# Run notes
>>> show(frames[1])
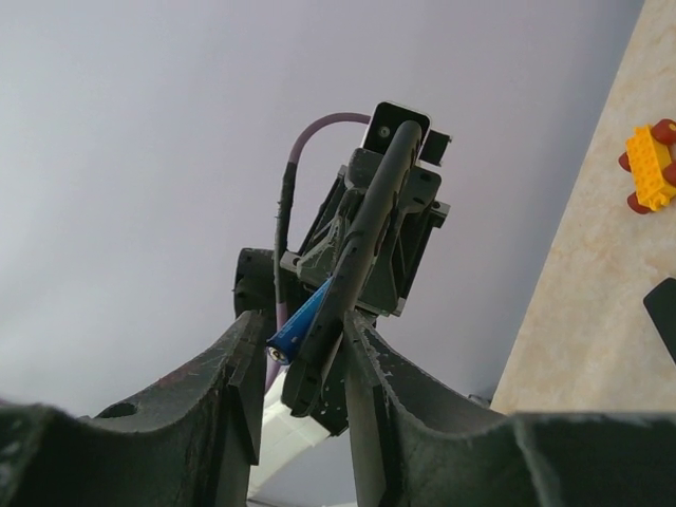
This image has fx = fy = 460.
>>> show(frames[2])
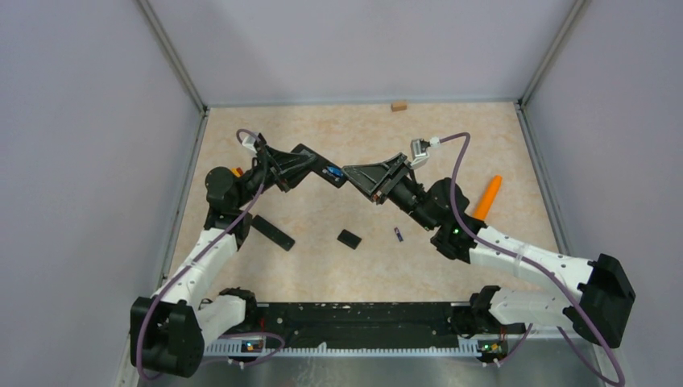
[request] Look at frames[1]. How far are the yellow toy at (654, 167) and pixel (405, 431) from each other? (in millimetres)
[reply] Roughly 547 millimetres.
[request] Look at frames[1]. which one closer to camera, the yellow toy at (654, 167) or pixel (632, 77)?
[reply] The yellow toy at (654, 167).
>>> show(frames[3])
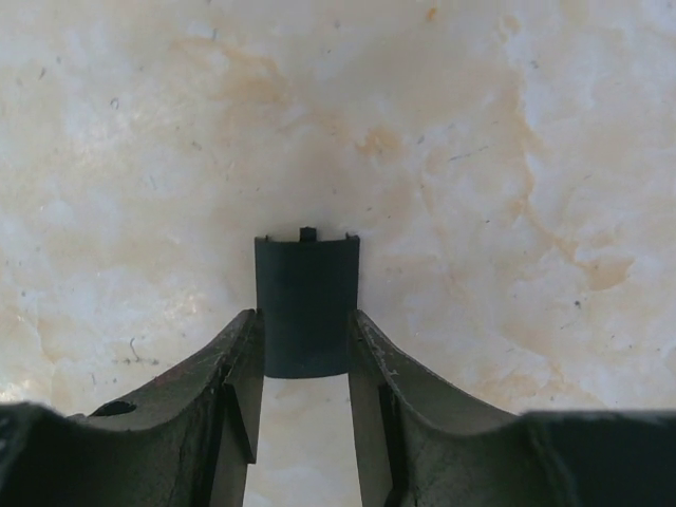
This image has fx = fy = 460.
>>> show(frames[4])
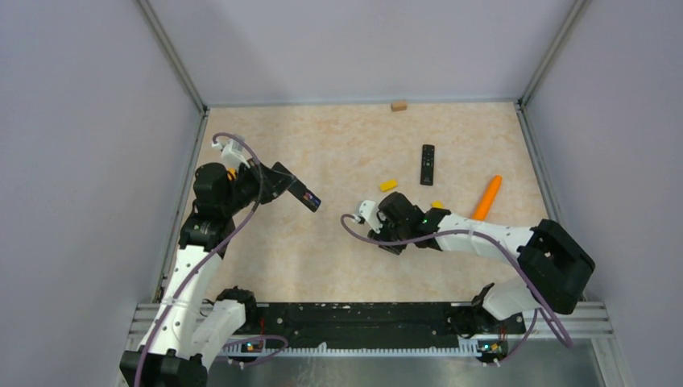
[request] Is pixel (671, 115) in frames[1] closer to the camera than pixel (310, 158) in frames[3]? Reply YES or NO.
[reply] NO.
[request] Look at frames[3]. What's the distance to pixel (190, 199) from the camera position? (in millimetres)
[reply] Roughly 158 millimetres.
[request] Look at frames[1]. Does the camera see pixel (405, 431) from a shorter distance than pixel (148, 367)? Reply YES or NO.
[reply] YES.
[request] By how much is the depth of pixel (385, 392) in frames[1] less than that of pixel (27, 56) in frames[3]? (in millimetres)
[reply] 54 millimetres.
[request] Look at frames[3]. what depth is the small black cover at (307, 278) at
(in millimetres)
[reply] Roughly 166 millimetres.
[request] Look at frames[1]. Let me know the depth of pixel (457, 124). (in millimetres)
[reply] Roughly 710 millimetres.
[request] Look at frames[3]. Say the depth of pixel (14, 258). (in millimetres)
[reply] Roughly 153 millimetres.
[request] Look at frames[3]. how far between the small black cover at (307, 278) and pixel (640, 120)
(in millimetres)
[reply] Roughly 138 millimetres.
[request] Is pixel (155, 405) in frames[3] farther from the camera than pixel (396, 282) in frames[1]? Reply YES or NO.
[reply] NO.
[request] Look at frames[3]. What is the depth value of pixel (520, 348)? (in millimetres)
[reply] Roughly 199 millimetres.
